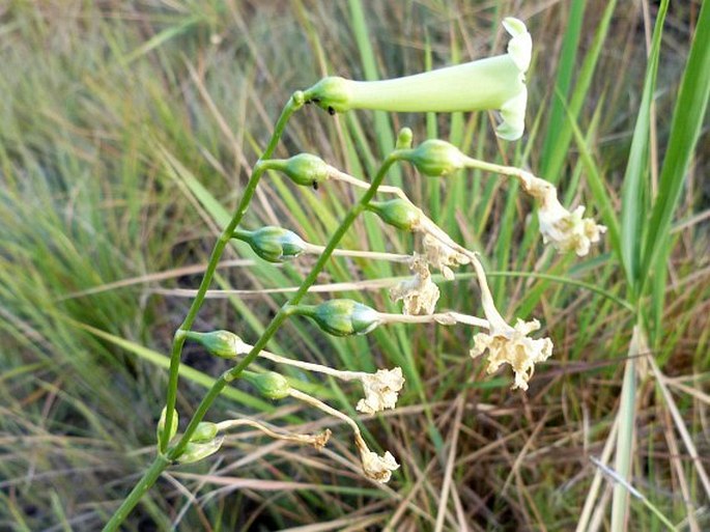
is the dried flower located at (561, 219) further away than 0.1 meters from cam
Yes.
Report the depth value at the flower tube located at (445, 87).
24.1 centimeters.
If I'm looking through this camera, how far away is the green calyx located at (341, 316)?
24.8 centimeters.
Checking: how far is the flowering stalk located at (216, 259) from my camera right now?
24.4 centimeters.
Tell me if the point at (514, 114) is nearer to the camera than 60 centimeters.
Yes.
